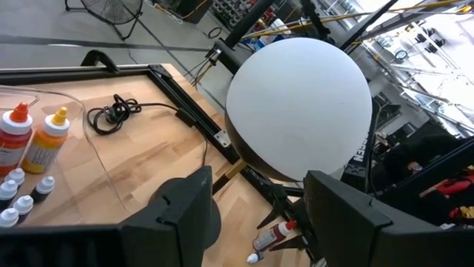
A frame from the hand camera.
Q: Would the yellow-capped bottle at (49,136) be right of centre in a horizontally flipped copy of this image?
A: yes
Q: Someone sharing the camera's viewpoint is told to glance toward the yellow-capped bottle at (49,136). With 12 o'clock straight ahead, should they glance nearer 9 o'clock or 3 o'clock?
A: 9 o'clock
